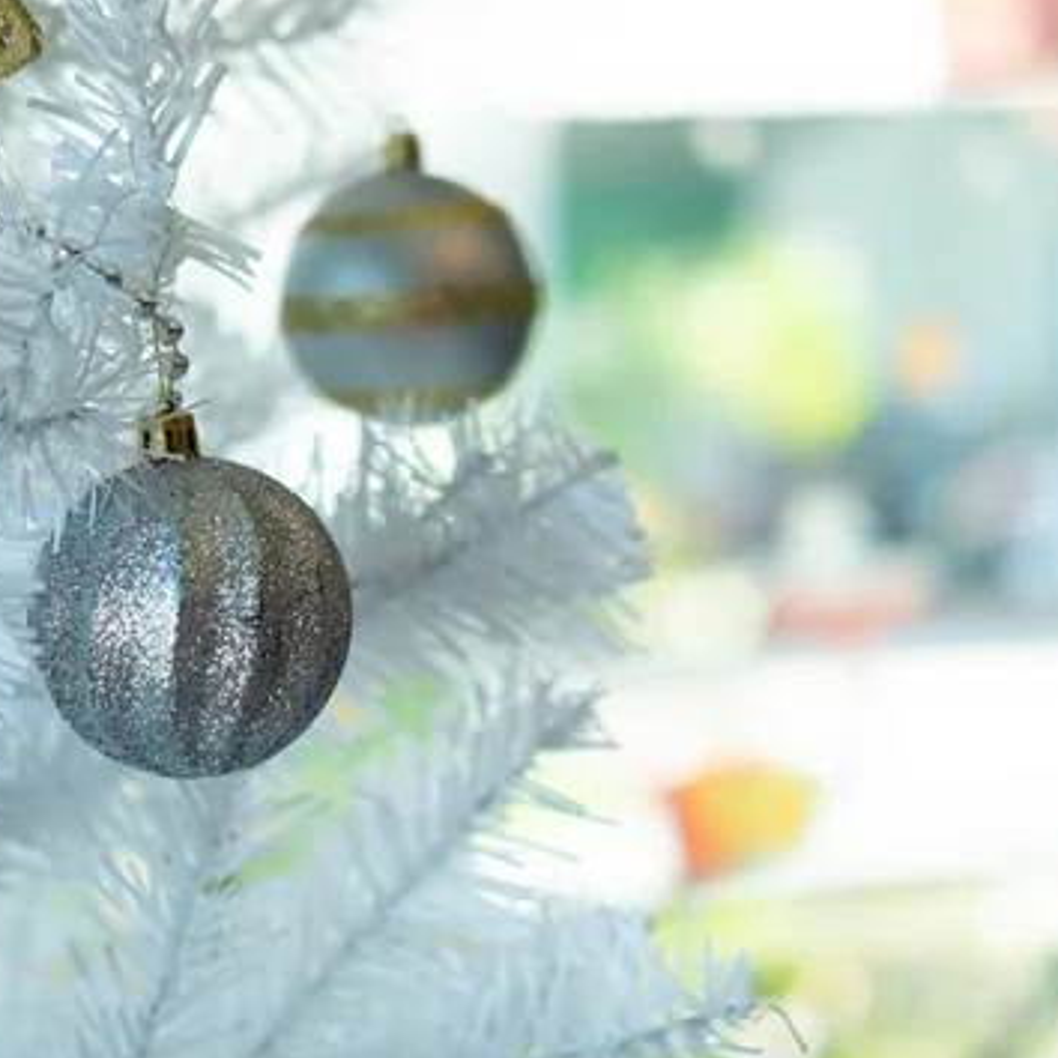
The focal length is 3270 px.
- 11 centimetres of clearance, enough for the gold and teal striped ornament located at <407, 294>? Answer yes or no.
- Yes
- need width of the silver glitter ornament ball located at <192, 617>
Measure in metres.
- 0.059 metres
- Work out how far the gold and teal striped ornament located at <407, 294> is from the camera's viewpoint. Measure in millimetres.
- 774 millimetres
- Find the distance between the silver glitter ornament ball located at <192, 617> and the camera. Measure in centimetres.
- 59.2 centimetres
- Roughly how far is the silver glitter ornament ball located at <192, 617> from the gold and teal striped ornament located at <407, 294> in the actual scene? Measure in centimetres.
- 19.8 centimetres
